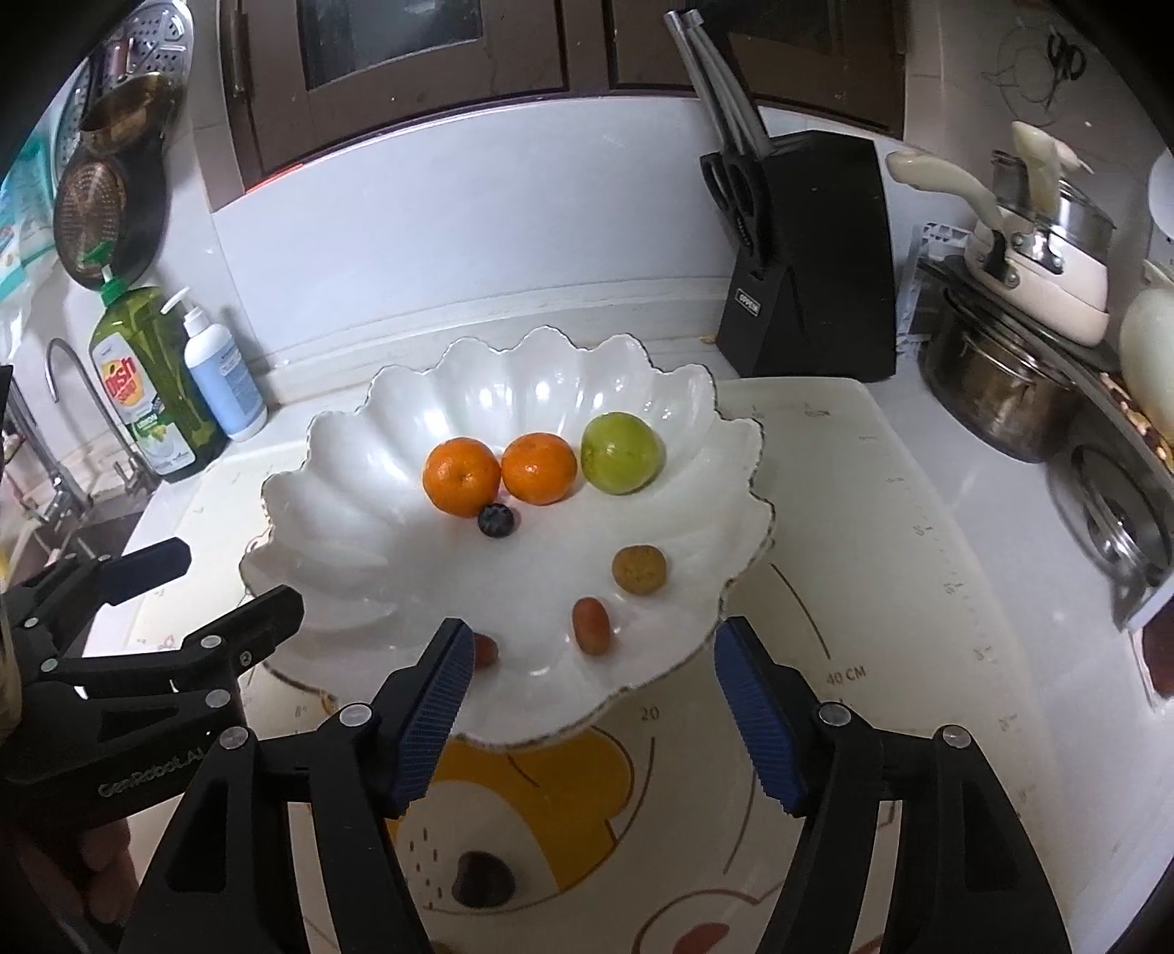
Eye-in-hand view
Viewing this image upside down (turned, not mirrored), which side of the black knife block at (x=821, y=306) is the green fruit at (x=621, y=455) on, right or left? right
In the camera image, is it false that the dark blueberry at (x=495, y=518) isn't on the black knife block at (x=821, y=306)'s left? yes
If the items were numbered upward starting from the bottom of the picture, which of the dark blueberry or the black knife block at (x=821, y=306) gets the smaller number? the dark blueberry
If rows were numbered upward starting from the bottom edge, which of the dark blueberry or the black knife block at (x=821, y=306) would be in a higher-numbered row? the black knife block
